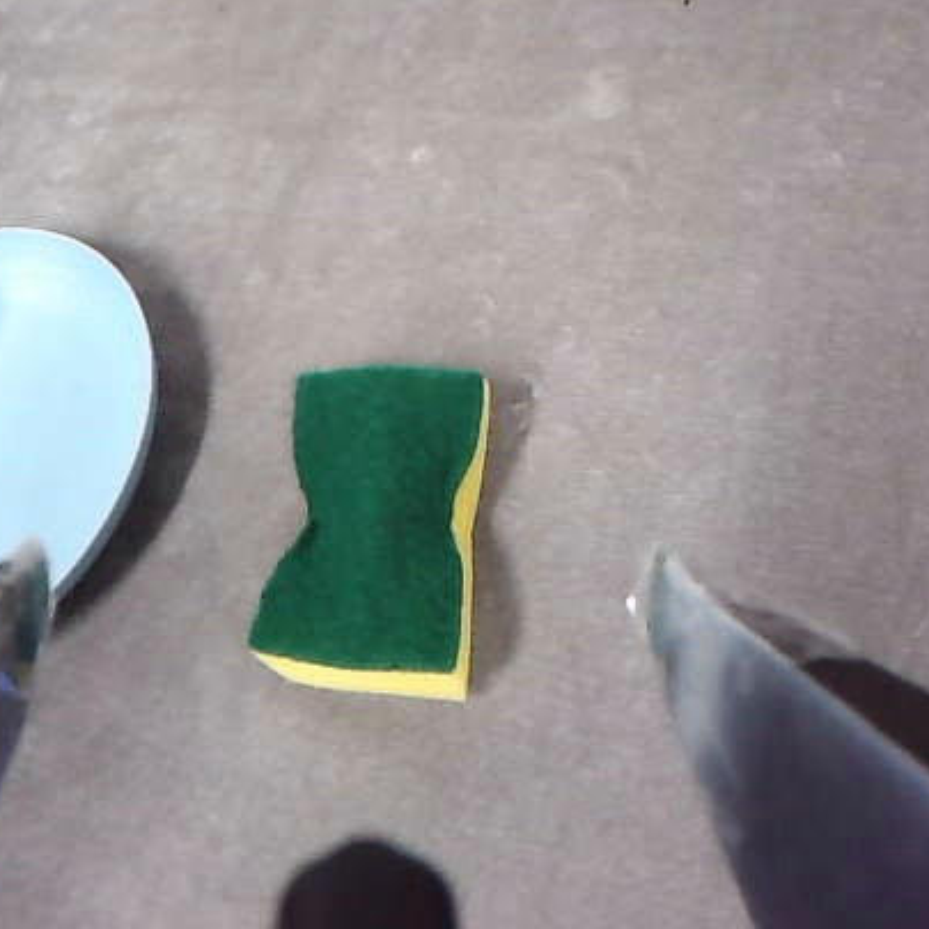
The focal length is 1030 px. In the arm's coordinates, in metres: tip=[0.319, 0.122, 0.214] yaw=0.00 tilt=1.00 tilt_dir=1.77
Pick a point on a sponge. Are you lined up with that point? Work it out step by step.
Sponge: pixel (379, 524)
Going straight down, the gripper lands at: (549, 851)
Offset right in the image ≈ -0.039 m
Offset up in the image ≈ 0.089 m
Image right, in the arm's axes = (cos(yaw), sin(yaw)) = (cos(0.00), sin(0.00)) = (1.000, 0.000)
Image up, in the arm's axes = (-sin(yaw), cos(yaw)) = (0.000, 1.000)
Move = offset right * image right + offset up * image up = -0.039 * (1.000, 0.000) + 0.089 * (0.000, 1.000) = (-0.039, 0.089) m
Goal = tip + move = (0.319, 0.122) + (-0.039, 0.089) = (0.280, 0.211) m
Length of the move = sqrt((-0.039)^2 + 0.089^2) = 0.097 m
Lined up (within 0.02 m)? 0.097 >= 0.02, so no
